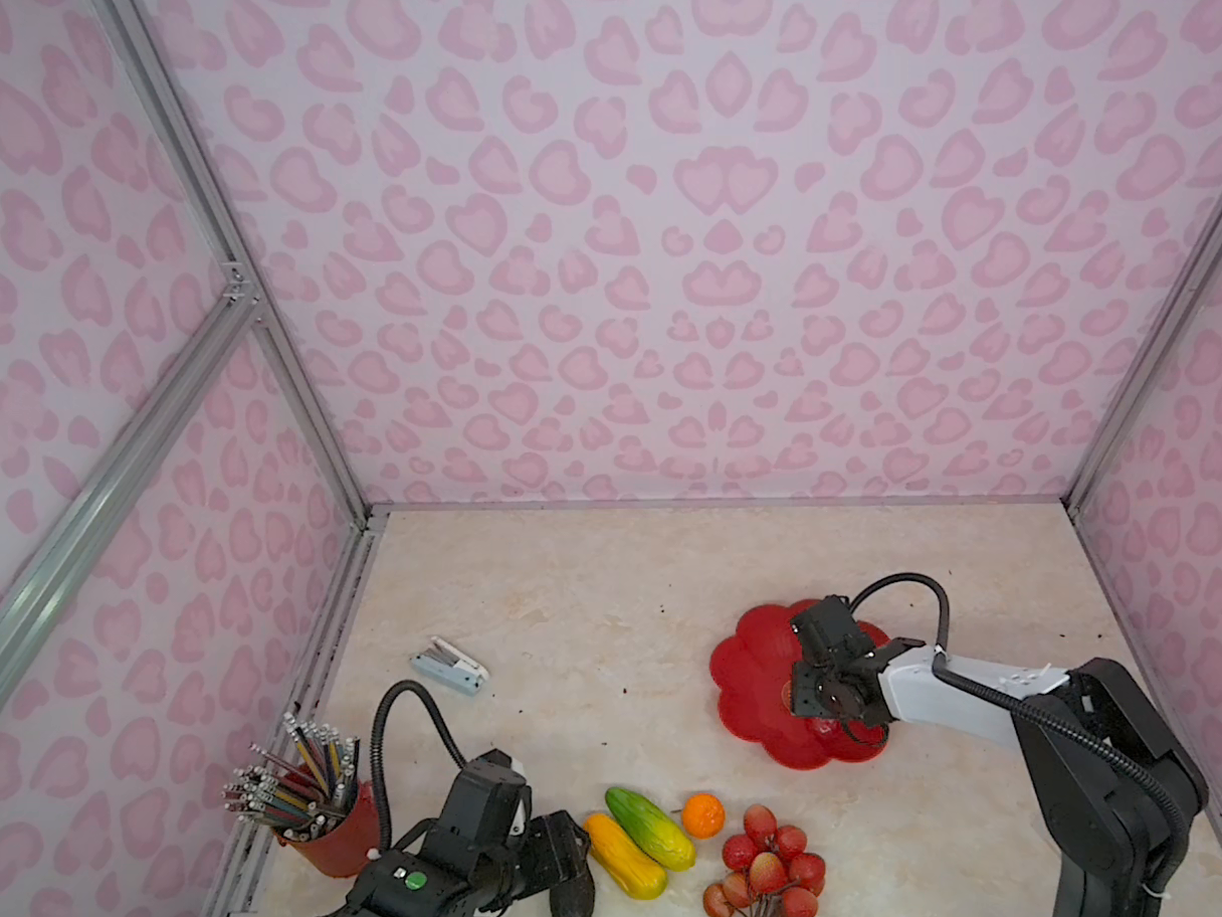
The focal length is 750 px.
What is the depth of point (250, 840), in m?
0.94
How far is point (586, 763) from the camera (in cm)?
95.4
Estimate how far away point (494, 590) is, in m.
1.13
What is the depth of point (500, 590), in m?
1.12
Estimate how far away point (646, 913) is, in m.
0.83
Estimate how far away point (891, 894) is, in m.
0.85
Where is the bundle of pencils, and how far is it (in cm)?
(300, 790), 80.8 cm
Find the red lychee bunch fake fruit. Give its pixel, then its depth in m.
(771, 881), 0.766 m
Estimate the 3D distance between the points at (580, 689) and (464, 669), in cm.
15.7
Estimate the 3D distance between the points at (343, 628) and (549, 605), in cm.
30.7
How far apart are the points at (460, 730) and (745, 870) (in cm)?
42.0
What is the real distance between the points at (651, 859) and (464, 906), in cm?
28.7
